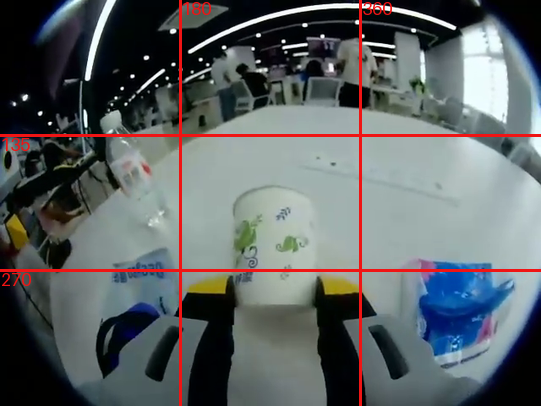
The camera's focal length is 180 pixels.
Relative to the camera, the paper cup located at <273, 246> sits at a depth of 4 in.
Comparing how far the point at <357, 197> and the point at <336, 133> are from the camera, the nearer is the point at <357, 197>.
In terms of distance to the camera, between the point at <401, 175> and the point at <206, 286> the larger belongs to the point at <401, 175>.
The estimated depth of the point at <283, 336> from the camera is 4 in.
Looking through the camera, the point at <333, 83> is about 68 in away.
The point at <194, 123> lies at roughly 181 in from the camera.
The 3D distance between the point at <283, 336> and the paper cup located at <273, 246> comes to 3 in.
